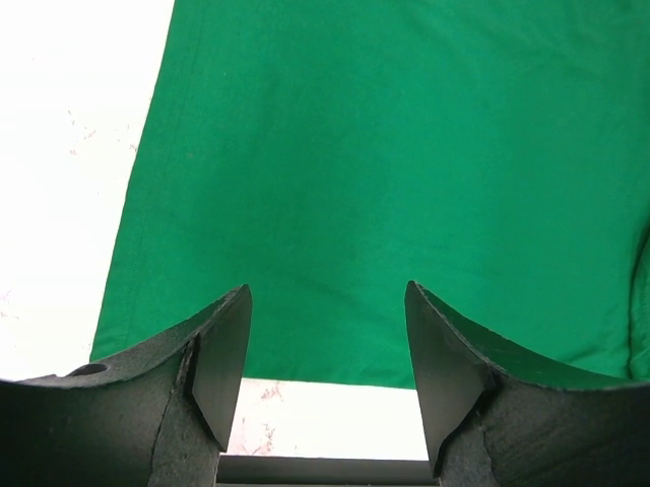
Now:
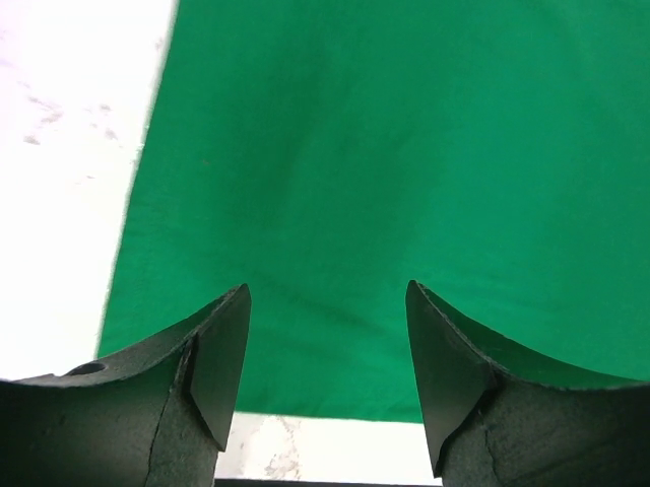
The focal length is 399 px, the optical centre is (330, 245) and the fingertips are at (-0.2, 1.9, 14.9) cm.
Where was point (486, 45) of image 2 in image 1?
[398, 65]
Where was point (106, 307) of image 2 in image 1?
[107, 276]
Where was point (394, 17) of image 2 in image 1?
[327, 48]
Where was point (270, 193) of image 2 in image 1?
[243, 178]
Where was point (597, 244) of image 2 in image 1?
[517, 218]
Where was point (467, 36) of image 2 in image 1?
[382, 59]
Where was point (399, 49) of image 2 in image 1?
[333, 69]
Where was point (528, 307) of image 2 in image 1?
[469, 274]
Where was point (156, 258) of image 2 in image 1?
[150, 233]
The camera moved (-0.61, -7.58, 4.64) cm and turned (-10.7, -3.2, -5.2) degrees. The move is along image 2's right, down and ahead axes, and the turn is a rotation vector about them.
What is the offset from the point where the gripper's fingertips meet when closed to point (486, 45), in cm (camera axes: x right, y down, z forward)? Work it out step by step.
Match in image 1: (398, 65)
Lens distortion: small
With the camera's turn undone = (398, 65) rotated by (10.7, 3.2, 5.2) degrees = (452, -28)
Parallax in y = -28 - 45 = -73 px
Pixels from centre = -28 - 245 = -273 px
Depth = (focal length * move down - pixels from centre * move ahead) / parallax = (399 * (-7.58) - (-273) * 4.64) / (-73) = (-3024.42 - (-1266.72)) / (-73) = -1757.7 / (-73) = 24.1 cm
Right of the camera ~ 9.5 cm
Down from the camera ~ -12.3 cm
From the fingertips = (right, down, depth) - fingertips = (9.5, -12.3, 24.1) - (-0.2, 1.9, 14.9) = (9.7, -14.2, 9.2) cm
Between the fingers? no
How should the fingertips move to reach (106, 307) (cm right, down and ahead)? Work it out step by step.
Match in image 1: (107, 276)
Lens distortion: small
With the camera's turn undone = (107, 276) rotated by (10.7, 3.2, 5.2) degrees = (135, 183)
Parallax in y = 183 - 307 = -124 px
Pixels from centre = 183 - 245 = -62 px
Depth = (focal length * move down - pixels from centre * move ahead) / parallax = (399 * (-7.58) - (-62) * 4.64) / (-124) = (-3024.42 - (-287.68)) / (-124) = -2736.74 / (-124) = 22.1 cm
Right of the camera ~ -12.6 cm
Down from the camera ~ 3.5 cm
From the fingertips = (right, down, depth) - fingertips = (-12.6, 3.5, 22.1) - (-0.2, 1.9, 14.9) = (-12.4, 1.6, 7.2) cm
Between the fingers? no
